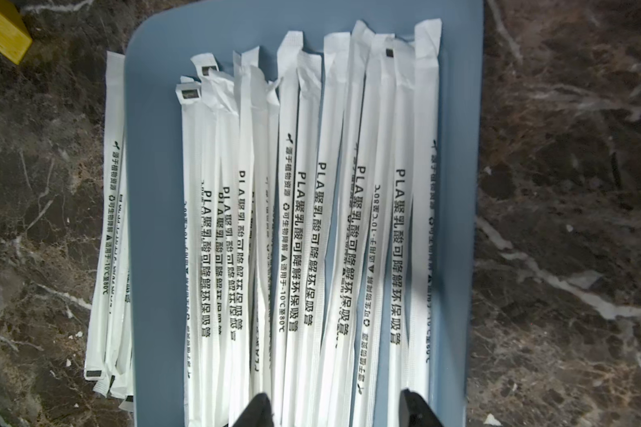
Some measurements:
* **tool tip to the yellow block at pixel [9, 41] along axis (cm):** 22.3
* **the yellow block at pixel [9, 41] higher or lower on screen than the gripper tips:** higher
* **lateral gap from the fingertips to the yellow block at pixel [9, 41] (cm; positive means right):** -28.4
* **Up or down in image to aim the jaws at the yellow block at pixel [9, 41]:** up
